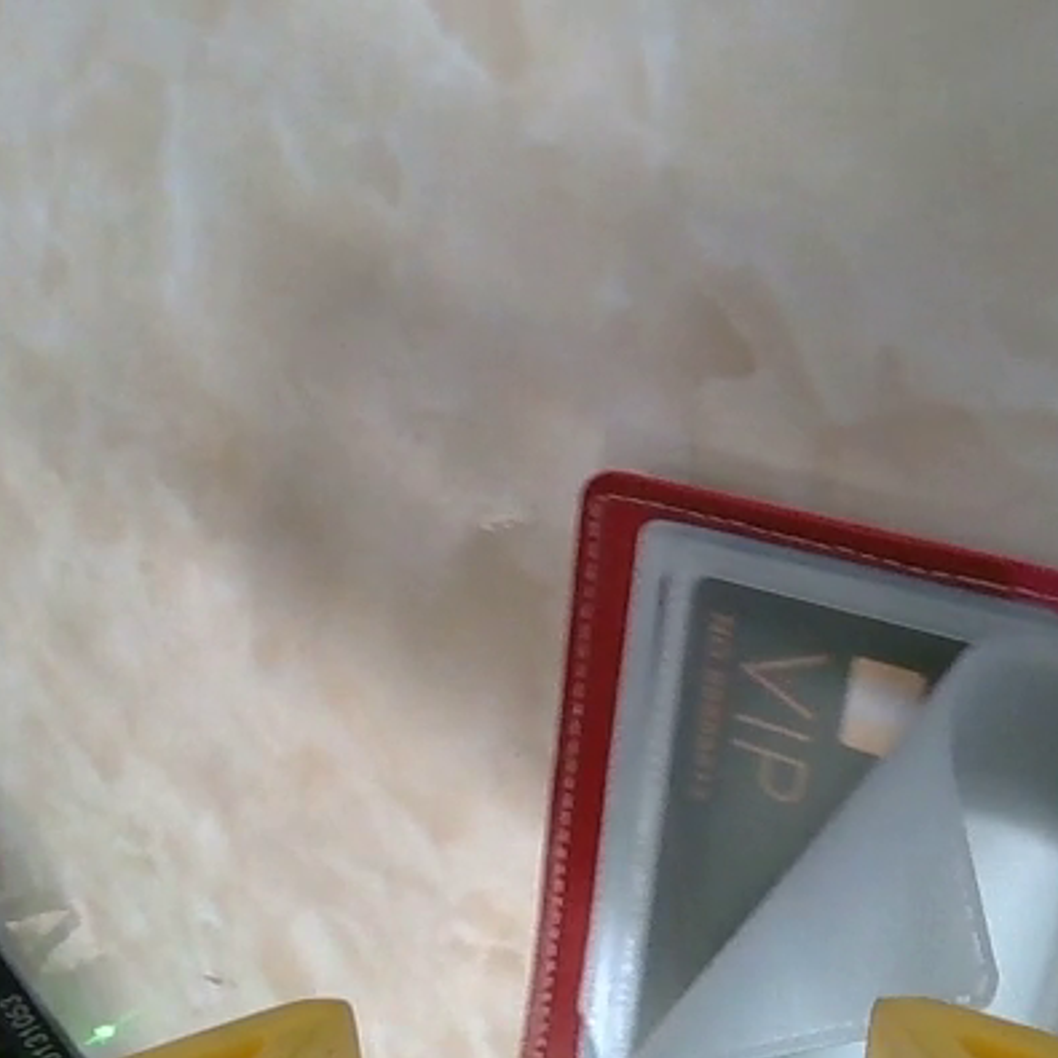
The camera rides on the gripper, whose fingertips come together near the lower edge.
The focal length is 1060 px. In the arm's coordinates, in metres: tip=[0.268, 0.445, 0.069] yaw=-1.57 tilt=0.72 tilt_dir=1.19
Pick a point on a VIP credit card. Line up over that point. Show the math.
VIP credit card: at (799, 695)
Spot straight below the gripper: (840, 886)
Error right in the picture ~ -0.011 m
Error up in the picture ~ 0.021 m
Picture right, in the arm's axes = (cos(yaw), sin(yaw)) = (cos(-1.57), sin(-1.57)) = (0.001, -1.000)
Picture up, in the arm's axes = (-sin(yaw), cos(yaw)) = (1.000, 0.001)
Move = error right * picture right + error up * picture up = -0.011 * (0.001, -1.000) + 0.021 * (1.000, 0.001) = (0.021, 0.011) m
Target = tip + move = (0.268, 0.445) + (0.021, 0.011) = (0.289, 0.456) m
Distance to move = sqrt(0.021**2 + 0.011**2) = 0.024 m
Lined up before the move (within 0.02 m)? 0.024 >= 0.02, so no
